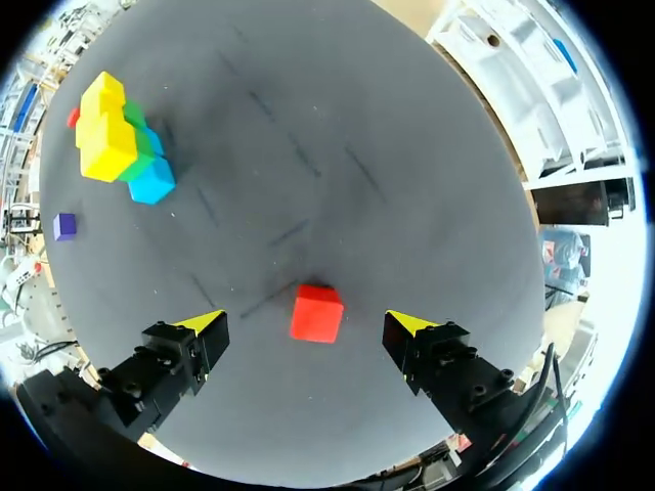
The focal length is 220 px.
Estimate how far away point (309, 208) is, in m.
0.159
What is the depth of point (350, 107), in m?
0.155
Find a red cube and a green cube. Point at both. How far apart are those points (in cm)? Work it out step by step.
Red cube: pixel (319, 307), depth ≈ 13.1 cm
Green cube: pixel (146, 153), depth ≈ 11.5 cm
Difference across the image ≈ 16.5 cm
Depth difference = 13.1 - 11.5 = 1.6 cm
Total distance = sqrt(difference across the image^2 + depth difference^2) = sqrt(16.5^2 + 1.6^2) = 16.6 cm
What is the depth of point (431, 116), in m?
0.155
